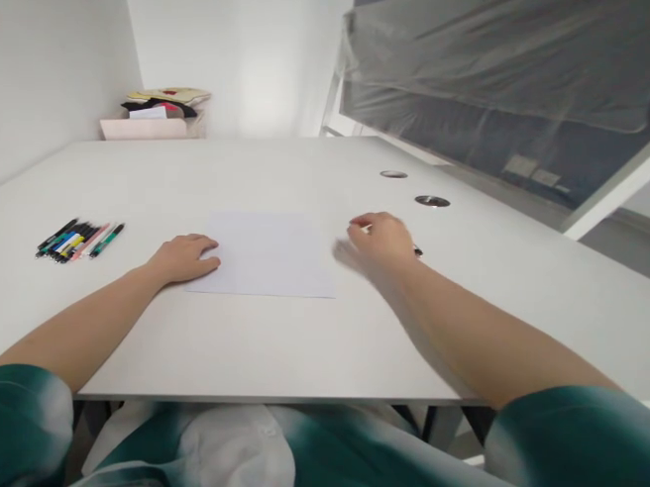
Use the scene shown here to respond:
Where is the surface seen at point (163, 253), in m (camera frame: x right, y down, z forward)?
(-0.228, 0.020, 0.403)

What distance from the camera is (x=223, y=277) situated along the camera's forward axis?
443 millimetres

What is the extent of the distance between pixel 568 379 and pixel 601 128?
26.19 inches

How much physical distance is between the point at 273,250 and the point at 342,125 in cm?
191.9

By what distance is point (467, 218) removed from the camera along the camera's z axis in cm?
78.6

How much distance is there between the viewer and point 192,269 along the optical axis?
41.5cm

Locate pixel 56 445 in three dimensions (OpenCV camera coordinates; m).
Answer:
(-0.192, 0.202, 0.175)

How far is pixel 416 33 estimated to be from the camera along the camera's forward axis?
3.858 ft

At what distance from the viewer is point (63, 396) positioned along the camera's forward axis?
0.209 m

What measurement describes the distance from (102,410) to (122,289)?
33.2 centimetres

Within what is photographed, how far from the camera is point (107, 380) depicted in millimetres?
350

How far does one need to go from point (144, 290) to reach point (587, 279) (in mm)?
758

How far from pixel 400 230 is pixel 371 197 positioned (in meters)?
0.338

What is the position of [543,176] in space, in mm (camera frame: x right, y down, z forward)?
(476, -208, 950)

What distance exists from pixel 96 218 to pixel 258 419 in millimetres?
557

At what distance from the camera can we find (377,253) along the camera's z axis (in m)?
0.477

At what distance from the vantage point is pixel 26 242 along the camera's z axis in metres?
0.422

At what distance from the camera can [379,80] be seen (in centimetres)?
141.7
